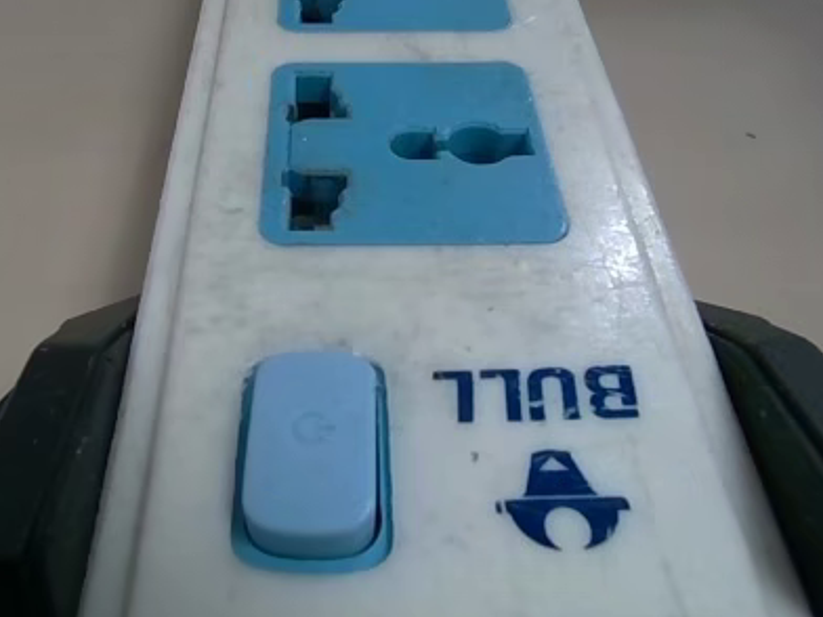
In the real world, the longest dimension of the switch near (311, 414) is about 0.7 inches.
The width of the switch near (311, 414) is 0.4 inches.
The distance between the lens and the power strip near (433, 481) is 2.6 inches.
